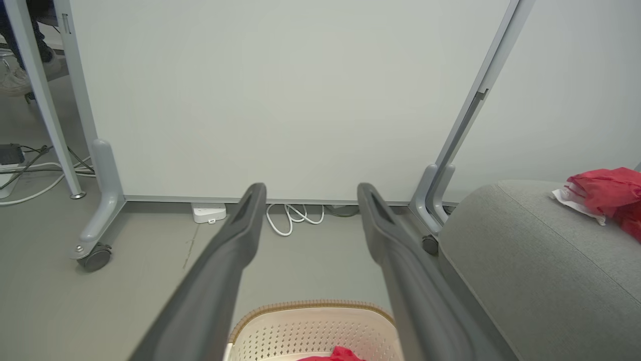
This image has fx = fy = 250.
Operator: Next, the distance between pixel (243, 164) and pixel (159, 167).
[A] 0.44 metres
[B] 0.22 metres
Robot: [B] 0.22 metres
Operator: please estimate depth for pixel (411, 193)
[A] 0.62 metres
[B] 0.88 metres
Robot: [B] 0.88 metres
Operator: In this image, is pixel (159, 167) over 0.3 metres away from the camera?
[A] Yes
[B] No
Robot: [A] Yes
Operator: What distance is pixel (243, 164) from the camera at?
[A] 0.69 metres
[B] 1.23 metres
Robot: [A] 0.69 metres
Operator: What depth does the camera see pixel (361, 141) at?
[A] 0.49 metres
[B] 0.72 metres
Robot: [B] 0.72 metres
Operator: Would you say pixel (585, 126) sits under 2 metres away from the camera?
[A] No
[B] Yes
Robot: [B] Yes
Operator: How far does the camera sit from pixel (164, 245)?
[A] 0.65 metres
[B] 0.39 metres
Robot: [A] 0.65 metres
